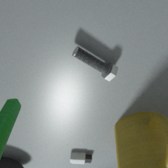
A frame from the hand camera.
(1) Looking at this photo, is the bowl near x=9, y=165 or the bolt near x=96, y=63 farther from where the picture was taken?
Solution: bowl
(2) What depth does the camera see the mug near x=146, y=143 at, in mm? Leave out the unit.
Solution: 182
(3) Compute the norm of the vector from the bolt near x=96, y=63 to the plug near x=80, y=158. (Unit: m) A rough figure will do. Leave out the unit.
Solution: 0.22
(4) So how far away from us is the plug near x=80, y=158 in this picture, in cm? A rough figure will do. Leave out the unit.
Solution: 30
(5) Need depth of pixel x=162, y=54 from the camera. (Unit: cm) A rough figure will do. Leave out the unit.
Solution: 15
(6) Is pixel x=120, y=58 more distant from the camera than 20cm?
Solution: No.
